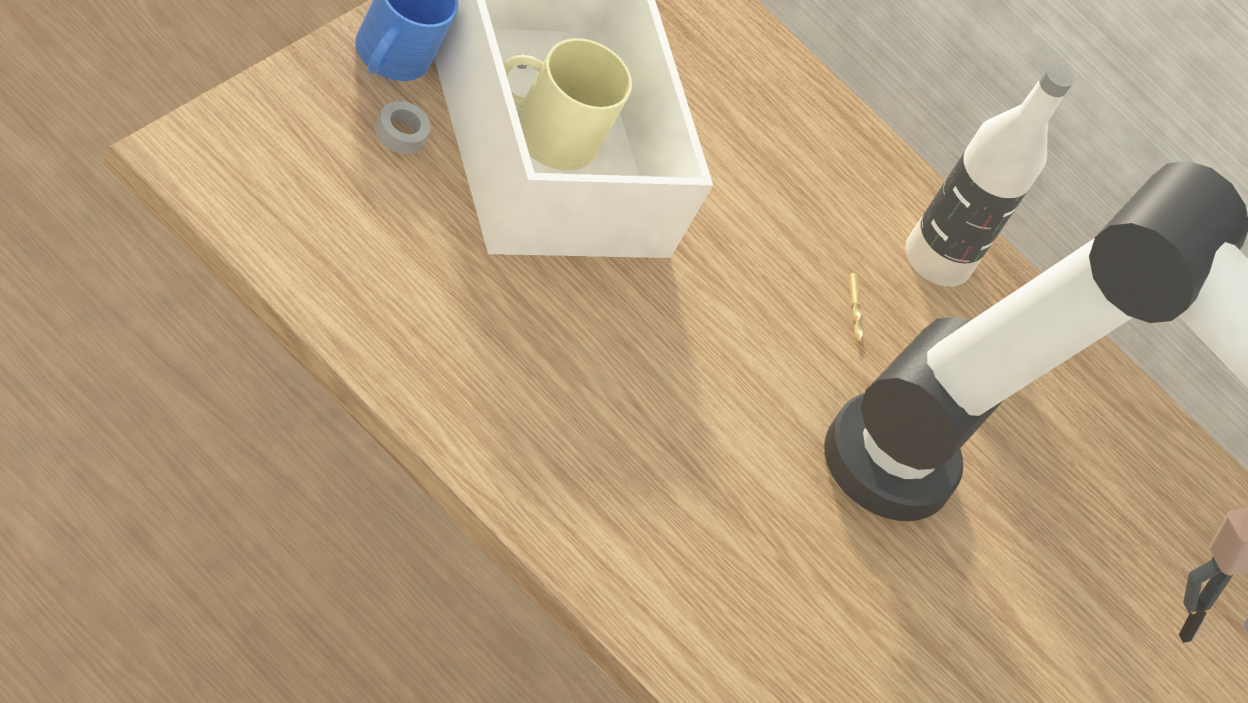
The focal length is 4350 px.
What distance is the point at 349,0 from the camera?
217.17 inches

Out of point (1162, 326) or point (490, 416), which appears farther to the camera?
point (1162, 326)

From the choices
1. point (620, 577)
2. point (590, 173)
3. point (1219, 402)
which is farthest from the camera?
point (1219, 402)

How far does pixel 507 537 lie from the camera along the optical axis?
411.1 cm

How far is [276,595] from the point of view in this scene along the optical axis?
4921 mm

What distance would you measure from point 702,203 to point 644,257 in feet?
0.309

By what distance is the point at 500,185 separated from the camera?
428.9cm

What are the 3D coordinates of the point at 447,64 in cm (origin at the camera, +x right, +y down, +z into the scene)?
(-17.9, -29.1, 441.5)

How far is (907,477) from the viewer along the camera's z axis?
4284 mm

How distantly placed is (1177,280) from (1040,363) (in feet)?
0.734

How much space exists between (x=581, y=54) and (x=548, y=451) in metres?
0.454

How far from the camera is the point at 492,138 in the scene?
169.63 inches

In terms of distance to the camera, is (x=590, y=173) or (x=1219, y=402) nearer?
(x=590, y=173)

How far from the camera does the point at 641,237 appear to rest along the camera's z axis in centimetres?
435.7

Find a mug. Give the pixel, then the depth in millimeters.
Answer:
(403, 36), 4361 millimeters

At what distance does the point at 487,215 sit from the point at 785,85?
44.6 cm

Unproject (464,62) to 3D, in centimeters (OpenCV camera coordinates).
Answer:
(-16.0, -29.1, 437.5)

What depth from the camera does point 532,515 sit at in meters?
4.137
